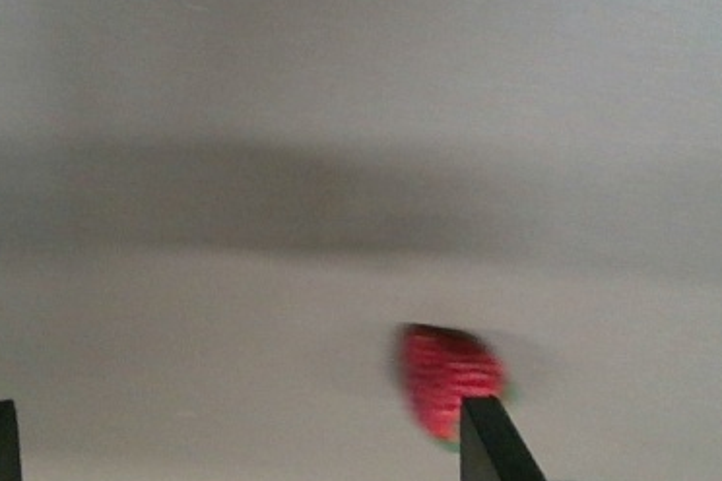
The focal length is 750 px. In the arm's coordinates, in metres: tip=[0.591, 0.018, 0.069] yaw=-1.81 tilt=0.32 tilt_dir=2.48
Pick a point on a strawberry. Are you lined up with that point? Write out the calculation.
Strawberry: at (451, 367)
Spot straight below the gripper: (285, 233)
Gap right in the picture ~ 0.053 m
Gap up in the picture ~ -0.042 m
Picture right, in the arm's axes = (cos(yaw), sin(yaw)) = (cos(-1.81), sin(-1.81)) = (-0.237, -0.972)
Picture up, in the arm's axes = (-sin(yaw), cos(yaw)) = (0.972, -0.237)
Move = gap right * picture right + gap up * picture up = 0.053 * (-0.237, -0.972) + (-0.042) * (0.972, -0.237) = (-0.053, -0.042) m
New position = tip + move = (0.591, 0.018) + (-0.053, -0.042) = (0.538, -0.024) m
Length of the move = sqrt((-0.053)**2 + (-0.042)**2) = 0.068 m
Lined up (within 0.02 m)? 0.068 >= 0.02, so no
